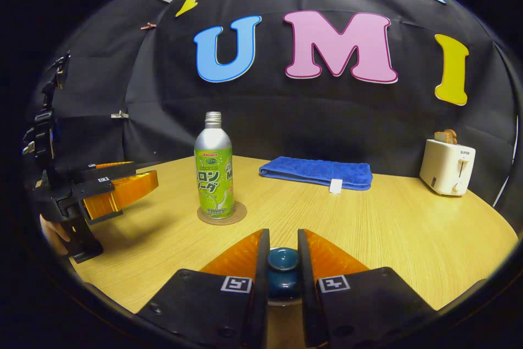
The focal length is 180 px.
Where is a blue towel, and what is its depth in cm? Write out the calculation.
Pixel: (314, 171)
Opposite edges: (259, 168), (372, 177)
Apparent size = sqrt((372 - 259)^2 + (177 - 168)^2) = 113 px
Physical size: about 30.8 cm
Distance from the camera = focal length * physical size / apparent size = 180 * 30.8 / 113 = 49.1 cm
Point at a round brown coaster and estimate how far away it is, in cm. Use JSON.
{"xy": [239, 208], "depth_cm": 28.8}
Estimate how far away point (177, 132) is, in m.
0.722
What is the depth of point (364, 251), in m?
0.170
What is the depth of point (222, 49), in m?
0.510
